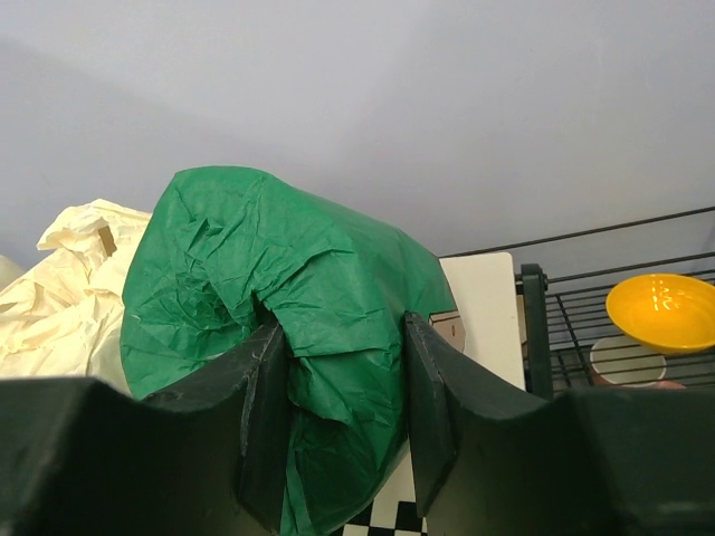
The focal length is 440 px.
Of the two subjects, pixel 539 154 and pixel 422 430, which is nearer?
pixel 422 430

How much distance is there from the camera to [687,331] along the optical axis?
19.82 inches

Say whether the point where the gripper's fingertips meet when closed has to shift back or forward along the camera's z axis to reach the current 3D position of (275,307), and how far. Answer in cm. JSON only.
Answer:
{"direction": "back", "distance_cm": 2.8}

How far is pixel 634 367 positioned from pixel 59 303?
1.926ft

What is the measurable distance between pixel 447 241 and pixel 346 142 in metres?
0.193

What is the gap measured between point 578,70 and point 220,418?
50.7 centimetres

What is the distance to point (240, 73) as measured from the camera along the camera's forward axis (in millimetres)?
474

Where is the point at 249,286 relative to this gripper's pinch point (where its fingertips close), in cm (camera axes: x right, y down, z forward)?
(-2.8, -1.3, -2.5)

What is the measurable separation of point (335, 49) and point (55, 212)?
1.511 feet

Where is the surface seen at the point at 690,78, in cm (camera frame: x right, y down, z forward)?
(33.8, -19.3, 44.2)

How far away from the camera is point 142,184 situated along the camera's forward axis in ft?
1.880

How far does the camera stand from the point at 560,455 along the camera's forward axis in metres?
0.041

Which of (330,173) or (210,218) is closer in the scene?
(210,218)

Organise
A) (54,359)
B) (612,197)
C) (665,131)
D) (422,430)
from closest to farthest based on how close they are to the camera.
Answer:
(422,430) → (54,359) → (665,131) → (612,197)

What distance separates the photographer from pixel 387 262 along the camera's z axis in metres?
0.134

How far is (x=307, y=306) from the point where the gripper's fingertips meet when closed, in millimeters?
33

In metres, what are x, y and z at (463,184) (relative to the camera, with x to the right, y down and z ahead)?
(0.128, -0.102, 0.540)

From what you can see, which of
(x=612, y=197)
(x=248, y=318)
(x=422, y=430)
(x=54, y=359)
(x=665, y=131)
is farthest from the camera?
(x=612, y=197)

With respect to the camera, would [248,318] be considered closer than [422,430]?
No

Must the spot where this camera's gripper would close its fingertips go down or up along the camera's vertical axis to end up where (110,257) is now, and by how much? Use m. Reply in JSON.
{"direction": "up", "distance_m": 0.023}

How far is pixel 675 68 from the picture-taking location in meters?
0.437

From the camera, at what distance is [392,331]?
0.117m

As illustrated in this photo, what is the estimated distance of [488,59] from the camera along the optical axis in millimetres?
447

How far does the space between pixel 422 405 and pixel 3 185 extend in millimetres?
709

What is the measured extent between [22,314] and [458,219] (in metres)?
0.480

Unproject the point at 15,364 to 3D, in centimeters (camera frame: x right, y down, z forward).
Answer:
(-13.5, 3.8, 17.0)

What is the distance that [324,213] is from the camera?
0.407 ft
